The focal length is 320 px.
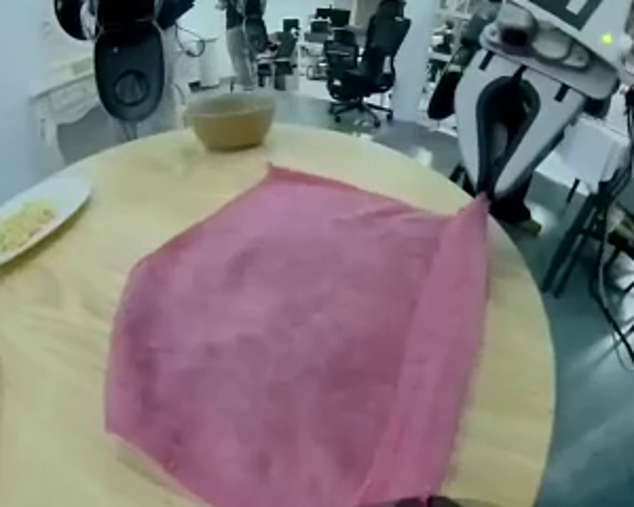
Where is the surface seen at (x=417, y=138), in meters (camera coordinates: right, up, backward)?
(0.880, 1.117, -2.951)

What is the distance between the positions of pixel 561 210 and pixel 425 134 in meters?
1.597

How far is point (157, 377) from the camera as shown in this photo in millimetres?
161

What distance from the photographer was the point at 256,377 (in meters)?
0.158

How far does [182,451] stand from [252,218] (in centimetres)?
18.7

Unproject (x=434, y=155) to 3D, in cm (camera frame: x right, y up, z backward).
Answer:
(93.4, 86.6, -261.6)

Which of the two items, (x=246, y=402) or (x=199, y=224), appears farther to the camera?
(x=199, y=224)

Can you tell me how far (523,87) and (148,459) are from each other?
328mm

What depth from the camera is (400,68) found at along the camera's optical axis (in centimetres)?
309.2

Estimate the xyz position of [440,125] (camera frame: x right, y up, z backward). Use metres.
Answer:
(1.227, 1.424, -3.279)

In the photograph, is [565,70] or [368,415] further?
[565,70]

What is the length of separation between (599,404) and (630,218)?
2.465 feet

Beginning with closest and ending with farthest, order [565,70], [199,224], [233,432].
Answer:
[233,432] → [565,70] → [199,224]

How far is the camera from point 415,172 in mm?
367

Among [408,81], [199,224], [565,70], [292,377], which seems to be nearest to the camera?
[292,377]

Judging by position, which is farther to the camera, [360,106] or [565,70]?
[360,106]

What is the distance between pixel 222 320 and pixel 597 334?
1535mm

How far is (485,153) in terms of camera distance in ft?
0.743

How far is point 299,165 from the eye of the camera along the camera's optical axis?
36.5 cm

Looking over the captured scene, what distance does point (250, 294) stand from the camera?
20.5 cm

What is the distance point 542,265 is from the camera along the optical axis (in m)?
1.390

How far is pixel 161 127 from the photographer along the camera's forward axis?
8.204 ft

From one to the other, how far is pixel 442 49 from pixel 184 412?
376.3 cm
